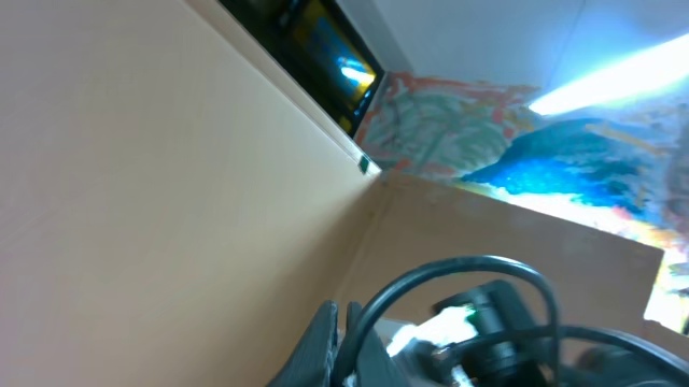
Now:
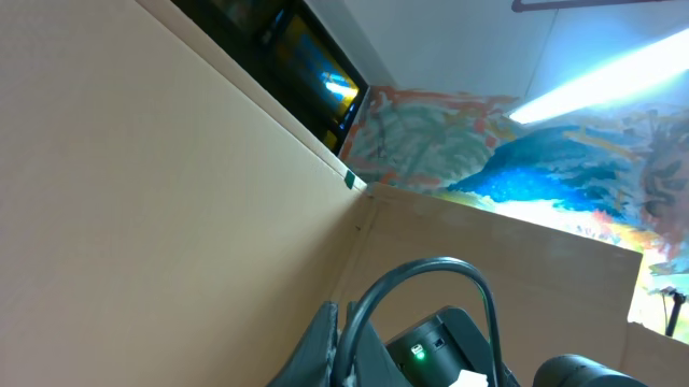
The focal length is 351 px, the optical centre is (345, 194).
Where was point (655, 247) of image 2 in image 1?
[675, 247]
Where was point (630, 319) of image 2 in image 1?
[647, 317]
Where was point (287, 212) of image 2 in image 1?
[301, 195]
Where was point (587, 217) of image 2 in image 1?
[605, 213]
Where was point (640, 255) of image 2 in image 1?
[661, 252]
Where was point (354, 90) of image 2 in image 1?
[371, 76]
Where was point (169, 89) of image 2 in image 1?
[185, 65]
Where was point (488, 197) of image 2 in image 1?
[503, 189]
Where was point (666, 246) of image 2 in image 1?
[687, 246]
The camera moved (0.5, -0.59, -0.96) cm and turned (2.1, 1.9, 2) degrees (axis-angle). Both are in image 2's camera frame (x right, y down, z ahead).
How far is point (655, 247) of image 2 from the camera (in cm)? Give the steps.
Same point in image 1: (675, 247)
Lens distortion: small
With the camera's turn undone = (675, 247) rotated by (-2.1, -1.9, -2) degrees = (657, 247)
Disparity in x = 657 - 655 = 2 px, too small to triangulate
Depth by eye ≈ 192.9 cm
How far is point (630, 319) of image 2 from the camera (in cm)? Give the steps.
Same point in image 1: (647, 317)
Lens distortion: small
With the camera's turn undone = (647, 317) rotated by (-2.1, -1.9, -2) degrees = (635, 318)
Disparity in x = 635 - 630 = 5 px, too small to triangulate
Depth by eye ≈ 69.3 cm
